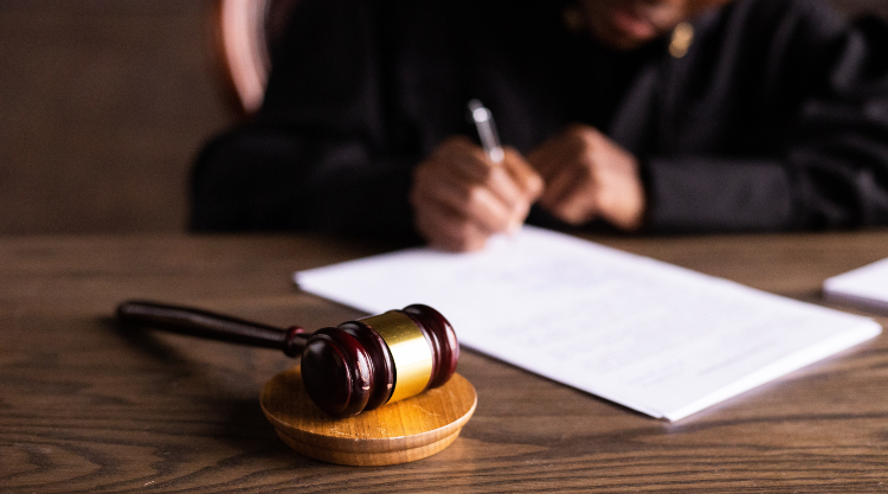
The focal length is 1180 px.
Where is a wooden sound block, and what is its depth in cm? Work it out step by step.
Location: (368, 427)
Opposite edges: (269, 419), (465, 422)
Span in pixels = √((465 - 269)² + (422 - 419)²) = 196 px
Actual span ≈ 9.0 cm
Depth = focal length × actual span / span in pixels = 1180 × 9.0 / 196 = 54.2 cm
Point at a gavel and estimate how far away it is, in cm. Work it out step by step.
Location: (333, 351)
Opposite edges: (117, 315), (454, 367)
Span in pixels = √((454 - 117)² + (367 - 315)²) = 341 px
Actual span ≈ 15.7 cm
Depth = focal length × actual span / span in pixels = 1180 × 15.7 / 341 = 54.3 cm
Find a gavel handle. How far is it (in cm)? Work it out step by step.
Location: (212, 325)
Opposite edges: (117, 308), (304, 344)
Span in pixels = √((304 - 117)² + (344 - 308)²) = 190 px
Actual span ≈ 10.1 cm
Depth = focal length × actual span / span in pixels = 1180 × 10.1 / 190 = 62.7 cm
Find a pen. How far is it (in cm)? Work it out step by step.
Location: (486, 130)
Opposite edges: (474, 100), (499, 161)
Span in pixels = √((499 - 474)² + (161 - 100)²) = 66 px
Actual span ≈ 5.2 cm
Depth = focal length × actual span / span in pixels = 1180 × 5.2 / 66 = 93.0 cm
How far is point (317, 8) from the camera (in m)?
1.170
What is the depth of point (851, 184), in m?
1.007
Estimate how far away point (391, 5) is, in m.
1.206
